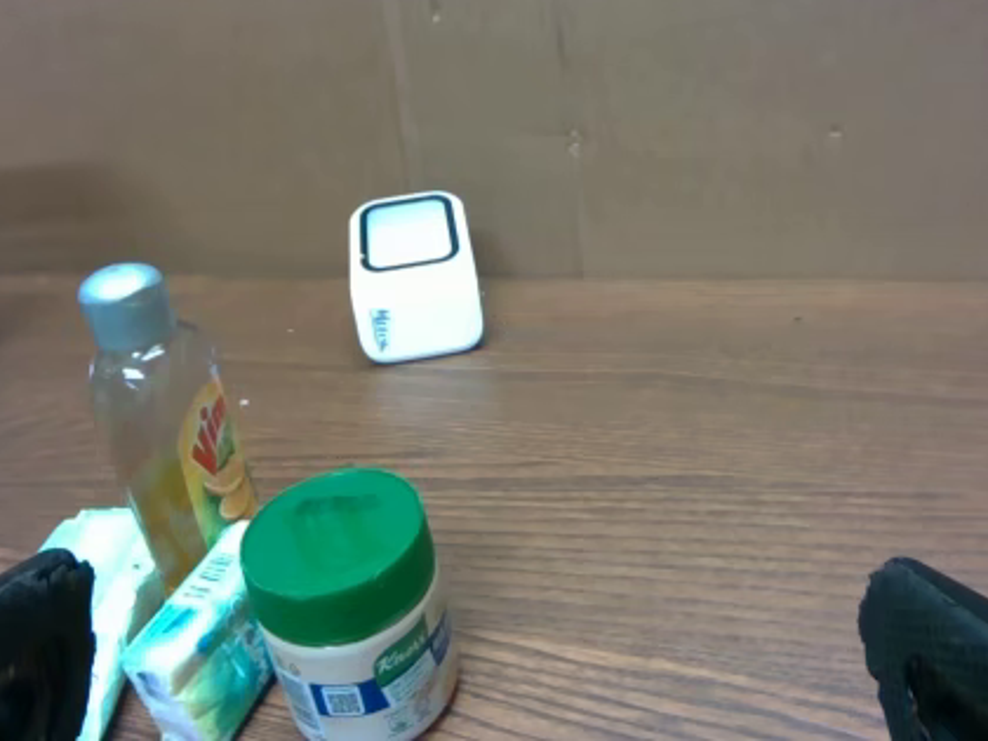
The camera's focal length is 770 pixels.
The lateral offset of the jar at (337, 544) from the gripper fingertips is 2.3 in to the left.
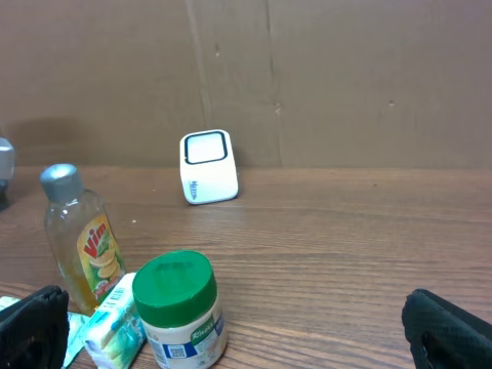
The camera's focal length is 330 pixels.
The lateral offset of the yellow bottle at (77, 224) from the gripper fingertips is 6.1 in to the left.
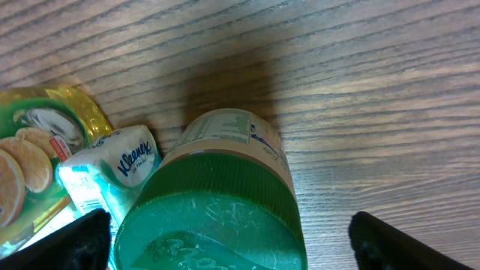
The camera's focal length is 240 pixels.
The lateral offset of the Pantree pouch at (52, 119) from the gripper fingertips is 3.7 in to the left.
